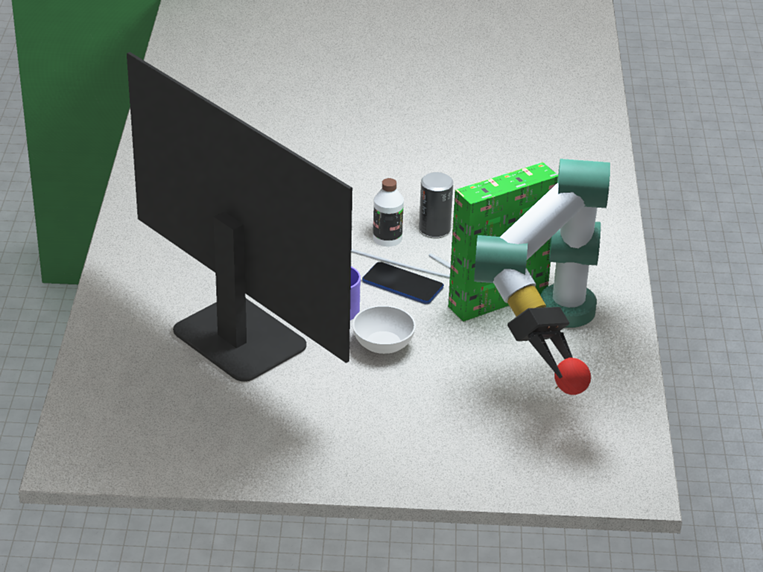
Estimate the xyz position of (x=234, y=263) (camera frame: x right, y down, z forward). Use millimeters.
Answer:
(-265, -41, 3273)

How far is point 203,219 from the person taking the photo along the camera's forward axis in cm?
334.2

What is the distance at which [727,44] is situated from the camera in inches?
247.36

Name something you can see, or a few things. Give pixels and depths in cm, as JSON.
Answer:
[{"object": "bowl", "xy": [384, 328], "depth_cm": 345.2}]

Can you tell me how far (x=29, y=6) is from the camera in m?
4.560

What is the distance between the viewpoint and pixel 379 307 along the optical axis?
3446 millimetres

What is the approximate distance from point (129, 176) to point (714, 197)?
226.4cm

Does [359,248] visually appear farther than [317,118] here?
No

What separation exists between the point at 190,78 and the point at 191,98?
1010 mm

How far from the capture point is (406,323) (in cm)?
343.5

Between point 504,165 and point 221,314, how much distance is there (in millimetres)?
850

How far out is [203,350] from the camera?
3.383 m

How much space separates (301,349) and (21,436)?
55.98 inches

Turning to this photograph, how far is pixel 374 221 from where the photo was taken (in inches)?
144.33

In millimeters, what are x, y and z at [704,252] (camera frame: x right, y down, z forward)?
(939, -99, 5286)

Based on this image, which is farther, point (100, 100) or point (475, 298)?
point (100, 100)

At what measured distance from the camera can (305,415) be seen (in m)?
3.258

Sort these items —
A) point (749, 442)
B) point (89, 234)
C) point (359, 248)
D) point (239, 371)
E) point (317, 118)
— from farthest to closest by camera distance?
point (89, 234) → point (749, 442) → point (317, 118) → point (359, 248) → point (239, 371)
